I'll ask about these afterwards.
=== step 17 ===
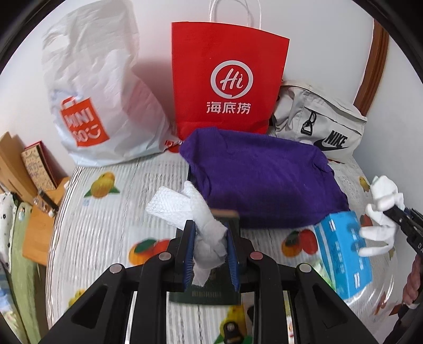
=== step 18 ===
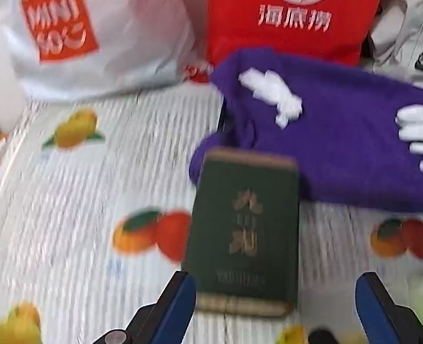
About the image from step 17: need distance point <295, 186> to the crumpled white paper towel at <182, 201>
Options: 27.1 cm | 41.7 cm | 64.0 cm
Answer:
27.1 cm
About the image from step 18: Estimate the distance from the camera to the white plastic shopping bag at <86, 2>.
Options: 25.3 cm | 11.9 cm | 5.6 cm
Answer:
25.3 cm
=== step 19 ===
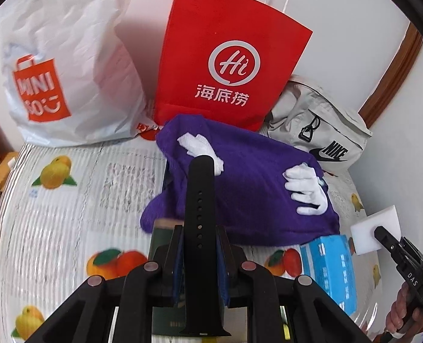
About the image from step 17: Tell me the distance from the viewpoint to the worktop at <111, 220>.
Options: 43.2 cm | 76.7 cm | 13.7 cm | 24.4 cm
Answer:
24.4 cm
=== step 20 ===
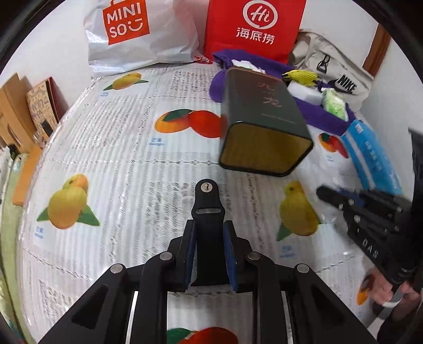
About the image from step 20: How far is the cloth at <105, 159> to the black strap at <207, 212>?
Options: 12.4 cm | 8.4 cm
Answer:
12.4 cm
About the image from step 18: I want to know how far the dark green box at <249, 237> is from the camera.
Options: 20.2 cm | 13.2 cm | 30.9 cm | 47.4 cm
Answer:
20.2 cm
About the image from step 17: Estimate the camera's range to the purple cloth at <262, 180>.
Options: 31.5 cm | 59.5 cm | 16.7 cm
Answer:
31.5 cm
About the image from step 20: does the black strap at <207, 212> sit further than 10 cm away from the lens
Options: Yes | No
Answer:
Yes
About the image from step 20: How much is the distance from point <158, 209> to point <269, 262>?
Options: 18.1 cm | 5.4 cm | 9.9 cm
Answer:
9.9 cm
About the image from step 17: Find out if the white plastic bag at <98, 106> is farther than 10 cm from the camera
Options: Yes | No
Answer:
Yes
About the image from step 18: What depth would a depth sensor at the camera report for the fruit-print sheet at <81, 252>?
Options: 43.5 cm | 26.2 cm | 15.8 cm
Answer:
26.2 cm
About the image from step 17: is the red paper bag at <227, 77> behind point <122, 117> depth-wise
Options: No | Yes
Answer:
Yes
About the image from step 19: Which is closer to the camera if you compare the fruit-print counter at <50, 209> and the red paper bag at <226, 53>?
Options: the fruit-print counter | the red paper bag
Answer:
the fruit-print counter
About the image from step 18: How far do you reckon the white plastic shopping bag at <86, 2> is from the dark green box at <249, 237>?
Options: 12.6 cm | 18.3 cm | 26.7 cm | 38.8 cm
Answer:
26.7 cm
